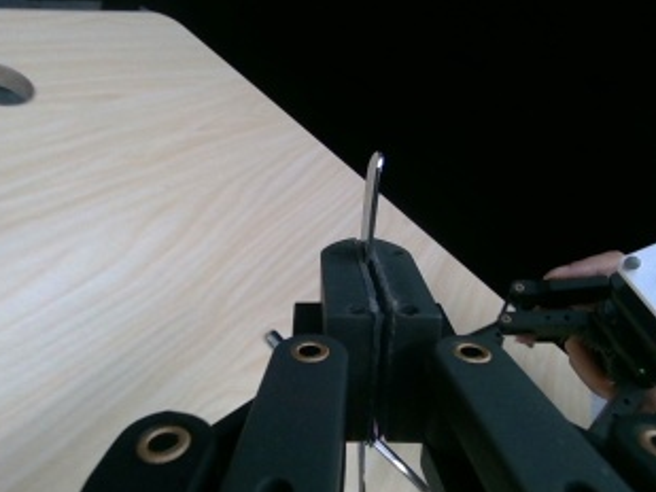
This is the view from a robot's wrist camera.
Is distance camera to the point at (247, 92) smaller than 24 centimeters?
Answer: no
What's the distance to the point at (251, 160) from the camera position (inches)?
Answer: 16.1 inches
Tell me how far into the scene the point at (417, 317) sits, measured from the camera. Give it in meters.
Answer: 0.078 meters
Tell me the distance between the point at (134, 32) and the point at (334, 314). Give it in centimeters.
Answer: 47.3 centimeters
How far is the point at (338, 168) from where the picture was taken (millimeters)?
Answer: 480 millimeters
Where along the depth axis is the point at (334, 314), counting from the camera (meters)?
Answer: 0.080 meters
